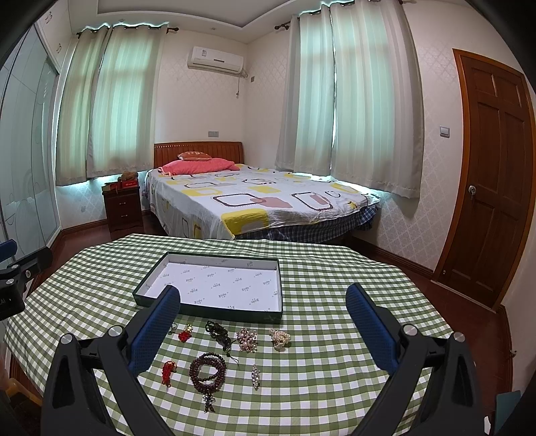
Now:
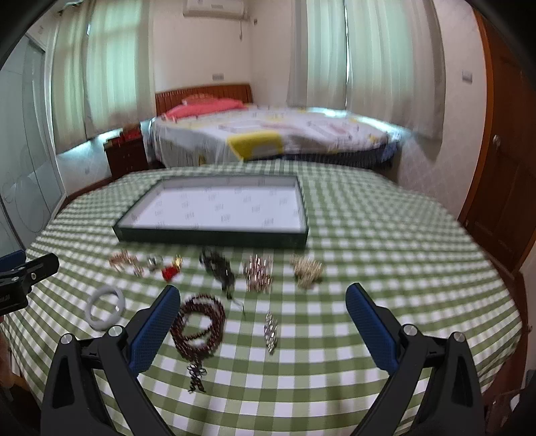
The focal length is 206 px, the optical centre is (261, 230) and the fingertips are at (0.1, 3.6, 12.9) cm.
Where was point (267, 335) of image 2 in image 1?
[253, 378]
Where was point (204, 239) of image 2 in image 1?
[208, 313]
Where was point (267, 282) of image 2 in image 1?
[253, 345]
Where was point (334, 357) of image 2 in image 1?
[296, 392]
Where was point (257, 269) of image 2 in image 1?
[246, 336]
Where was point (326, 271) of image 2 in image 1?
[294, 338]
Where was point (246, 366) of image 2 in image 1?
[240, 396]
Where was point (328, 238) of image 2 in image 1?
[299, 313]
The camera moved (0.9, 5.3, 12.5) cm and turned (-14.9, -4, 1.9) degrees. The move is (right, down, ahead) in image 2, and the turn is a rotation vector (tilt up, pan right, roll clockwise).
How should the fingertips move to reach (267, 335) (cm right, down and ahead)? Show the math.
In image 1: (253, 378)
Lens distortion: too large to triangulate
Depth by eye ≈ 18.9 cm
Right of the camera ≈ 0.7 cm
Down from the camera ≈ 10.6 cm
Offset = (right, down, depth) - fingertips = (0.7, 10.6, 18.9) - (0.1, 3.6, 12.9) = (0.6, 7.0, 6.0) cm
If I closed now, would that point be between the fingertips? no
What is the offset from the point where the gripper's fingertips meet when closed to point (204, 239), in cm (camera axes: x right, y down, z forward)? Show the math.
In image 1: (208, 313)
Lens distortion: too large to triangulate
Depth by eye ≈ 29.0 cm
Right of the camera = (x - centre x) * depth / focal length = (204 - 261) * 29.0 / 206 = -8.0 cm
Down from the camera = (y - centre y) * depth / focal length = (239 - 230) * 29.0 / 206 = 1.3 cm
Offset = (right, down, depth) - fingertips = (-8.0, 1.3, 29.0) - (0.1, 3.6, 12.9) = (-8.1, -2.3, 16.1) cm
If I closed now, would that point be between the fingertips? no
